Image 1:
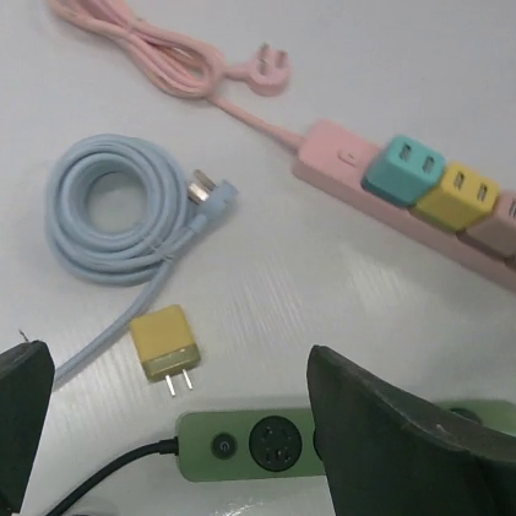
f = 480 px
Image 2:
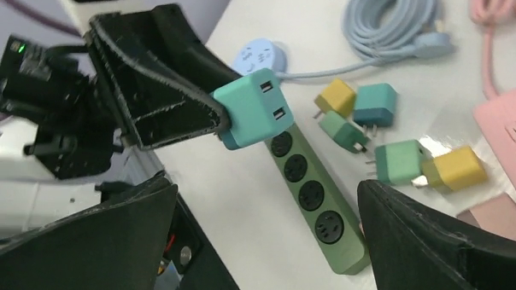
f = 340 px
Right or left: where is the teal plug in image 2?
right
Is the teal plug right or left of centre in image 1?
right
